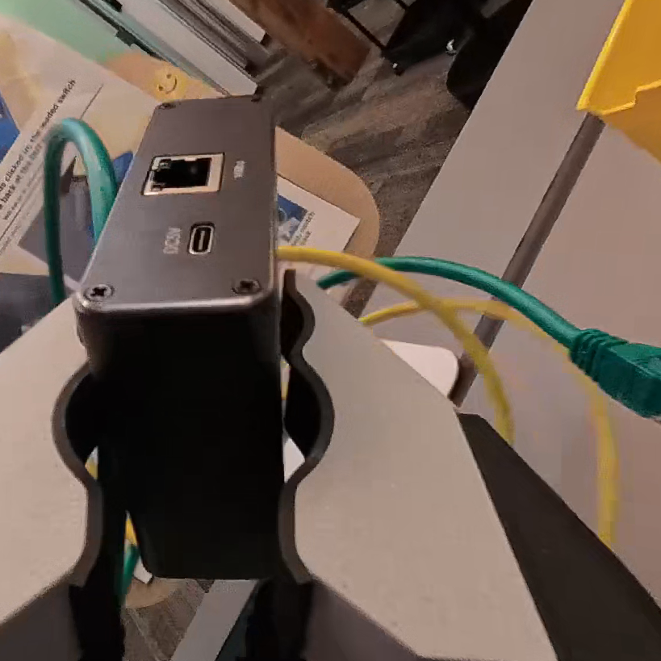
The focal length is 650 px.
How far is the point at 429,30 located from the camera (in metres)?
2.513

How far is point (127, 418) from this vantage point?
95 millimetres

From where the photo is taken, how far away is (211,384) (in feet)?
0.301

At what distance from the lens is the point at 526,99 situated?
0.668 metres

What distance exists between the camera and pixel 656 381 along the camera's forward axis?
0.174 meters

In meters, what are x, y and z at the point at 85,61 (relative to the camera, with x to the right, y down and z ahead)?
(-0.174, -0.187, 0.432)

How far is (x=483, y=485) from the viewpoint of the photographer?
87 millimetres

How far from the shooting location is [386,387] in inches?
4.02

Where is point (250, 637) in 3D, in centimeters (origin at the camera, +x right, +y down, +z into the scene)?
(-6.7, 24.1, 50.1)

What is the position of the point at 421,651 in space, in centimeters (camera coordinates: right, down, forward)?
(0.8, 3.2, 6.6)

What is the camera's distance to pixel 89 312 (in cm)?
8.4

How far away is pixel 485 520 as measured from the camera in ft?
0.269
